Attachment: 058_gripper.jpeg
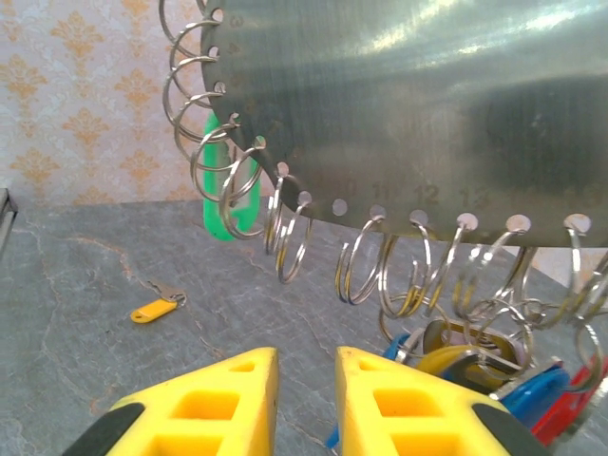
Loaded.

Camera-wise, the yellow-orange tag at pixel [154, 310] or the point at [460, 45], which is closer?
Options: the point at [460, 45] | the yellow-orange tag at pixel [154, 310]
the point at [460, 45]

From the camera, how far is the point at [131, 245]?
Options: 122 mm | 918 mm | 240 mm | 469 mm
469 mm

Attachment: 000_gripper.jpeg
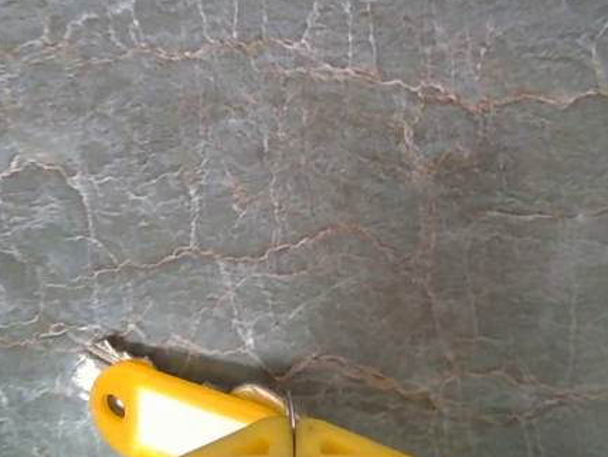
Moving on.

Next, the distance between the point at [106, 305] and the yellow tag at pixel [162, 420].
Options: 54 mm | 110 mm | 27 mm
27 mm

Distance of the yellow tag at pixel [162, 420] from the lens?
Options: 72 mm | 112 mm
112 mm

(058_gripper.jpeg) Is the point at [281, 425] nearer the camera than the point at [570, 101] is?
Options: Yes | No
No

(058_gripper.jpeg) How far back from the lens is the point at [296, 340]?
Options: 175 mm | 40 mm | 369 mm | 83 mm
369 mm

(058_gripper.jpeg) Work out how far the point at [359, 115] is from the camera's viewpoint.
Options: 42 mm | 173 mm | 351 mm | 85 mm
85 mm

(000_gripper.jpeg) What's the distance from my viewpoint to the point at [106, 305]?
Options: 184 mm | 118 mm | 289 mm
118 mm

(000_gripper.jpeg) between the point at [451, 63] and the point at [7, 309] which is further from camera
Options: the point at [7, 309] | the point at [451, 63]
the point at [7, 309]

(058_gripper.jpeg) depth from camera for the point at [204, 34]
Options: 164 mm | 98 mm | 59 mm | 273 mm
98 mm

